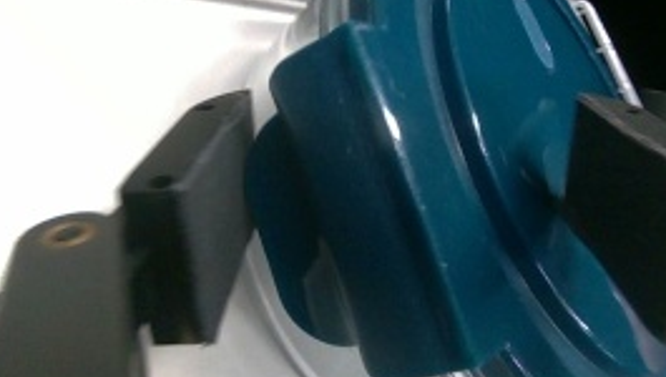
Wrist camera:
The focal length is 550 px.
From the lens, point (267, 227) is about 9.7 cm away.
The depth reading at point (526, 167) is 9.6 cm.
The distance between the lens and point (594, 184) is 8.6 cm.
